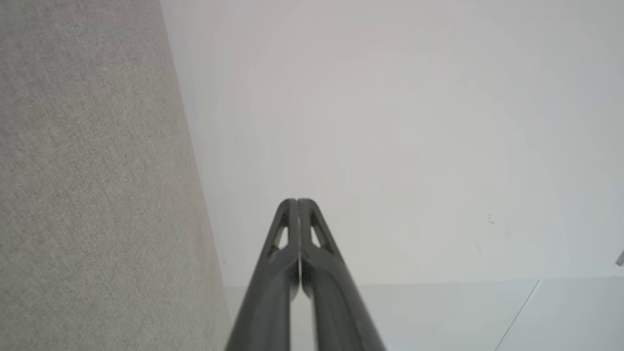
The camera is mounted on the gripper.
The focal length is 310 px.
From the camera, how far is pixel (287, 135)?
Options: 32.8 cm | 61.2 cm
61.2 cm
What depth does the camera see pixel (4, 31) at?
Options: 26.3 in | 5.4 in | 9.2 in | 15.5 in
5.4 in
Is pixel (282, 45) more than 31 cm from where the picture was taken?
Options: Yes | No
Yes
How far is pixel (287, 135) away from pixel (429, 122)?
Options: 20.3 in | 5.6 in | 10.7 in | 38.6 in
10.7 in
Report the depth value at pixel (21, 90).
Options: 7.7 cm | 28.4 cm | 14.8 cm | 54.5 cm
14.8 cm
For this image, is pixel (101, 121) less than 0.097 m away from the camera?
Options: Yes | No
No
